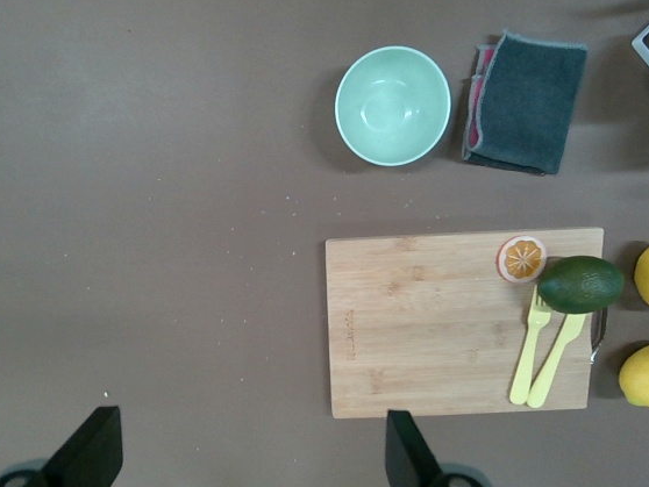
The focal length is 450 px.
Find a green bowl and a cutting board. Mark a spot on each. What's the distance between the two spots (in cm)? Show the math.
Green bowl: at (392, 106), depth ≈ 50.5 cm
Cutting board: at (428, 323), depth ≈ 55.6 cm
Difference across the image ≈ 25.9 cm
Depth difference = 55.6 - 50.5 = 5.1 cm
Straight-line distance = √(difference across the image² + depth difference²) = √(25.9² + 5.1²) = 26.4 cm
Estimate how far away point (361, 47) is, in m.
0.505
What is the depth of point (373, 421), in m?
0.602
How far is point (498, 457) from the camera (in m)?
0.606
